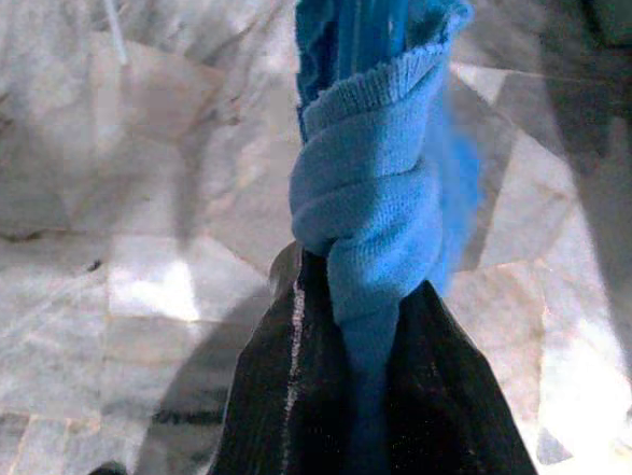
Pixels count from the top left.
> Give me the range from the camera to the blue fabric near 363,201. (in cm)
That's 6.5 centimeters.
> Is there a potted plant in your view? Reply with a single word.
No
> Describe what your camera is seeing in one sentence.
Dark gripper jaws are at a twisted piece of blue cloth, above a pale floor with a pattern of irregular stone-like pieces.
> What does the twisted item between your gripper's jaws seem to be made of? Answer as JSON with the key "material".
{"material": "fabric"}
